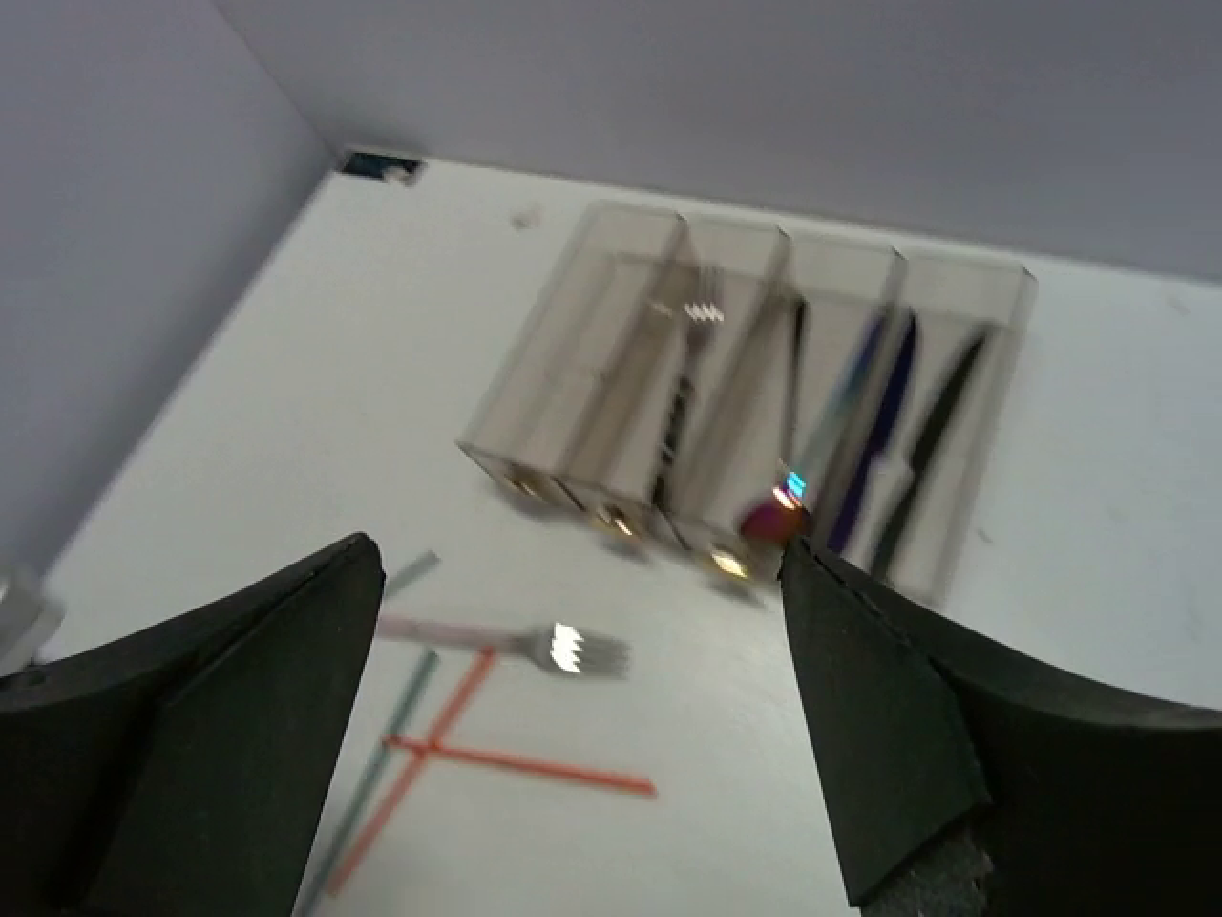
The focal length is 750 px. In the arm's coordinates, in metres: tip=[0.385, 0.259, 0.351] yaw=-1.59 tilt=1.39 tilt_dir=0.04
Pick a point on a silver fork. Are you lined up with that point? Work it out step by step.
Silver fork: pixel (558, 648)
Spot straight below the gripper: (764, 763)
Error right in the picture ≈ -0.130 m
Error up in the picture ≈ 0.076 m
Picture right, in the arm's axes = (cos(yaw), sin(yaw)) = (cos(-1.59), sin(-1.59)) = (-0.019, -1.000)
Picture up, in the arm's axes = (-sin(yaw), cos(yaw)) = (1.000, -0.019)
Move = error right × picture right + error up × picture up = -0.130 × (-0.019, -1.000) + 0.076 × (1.000, -0.019) = (0.078, 0.129) m
New position = tip + move = (0.385, 0.259) + (0.078, 0.129) = (0.463, 0.388) m
Distance to move = √(0.078² + 0.129²) = 0.151 m
Lined up (within 0.02 m)? 0.151 ≥ 0.02, so no
